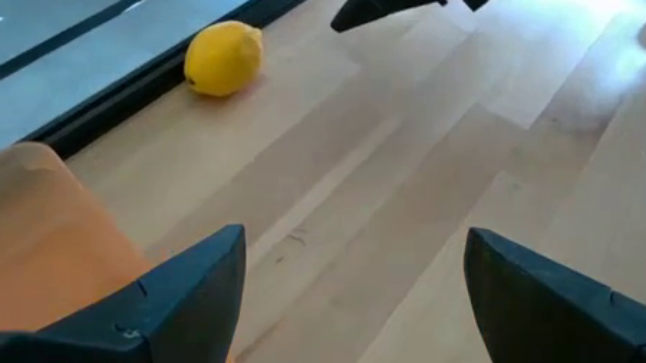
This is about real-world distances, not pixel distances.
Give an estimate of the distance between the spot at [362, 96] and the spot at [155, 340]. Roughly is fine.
334 millimeters
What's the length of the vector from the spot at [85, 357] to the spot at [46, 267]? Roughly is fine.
269 millimeters
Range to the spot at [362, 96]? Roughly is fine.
382 millimeters
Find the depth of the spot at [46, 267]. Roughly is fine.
277 millimeters
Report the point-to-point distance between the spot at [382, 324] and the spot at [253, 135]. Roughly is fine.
165 millimeters
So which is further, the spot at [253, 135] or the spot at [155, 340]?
The spot at [253, 135]
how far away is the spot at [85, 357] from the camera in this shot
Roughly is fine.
51 millimeters
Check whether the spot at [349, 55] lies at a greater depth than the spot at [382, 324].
Yes
